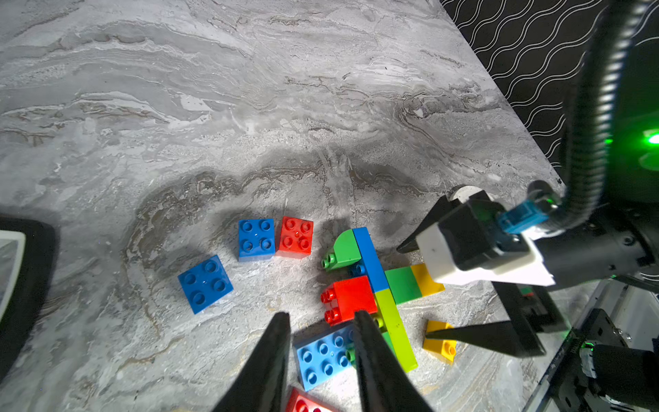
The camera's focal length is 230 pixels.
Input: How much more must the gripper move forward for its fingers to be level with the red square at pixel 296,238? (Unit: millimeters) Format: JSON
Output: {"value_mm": 120}
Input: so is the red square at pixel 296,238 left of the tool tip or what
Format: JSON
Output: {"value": true}
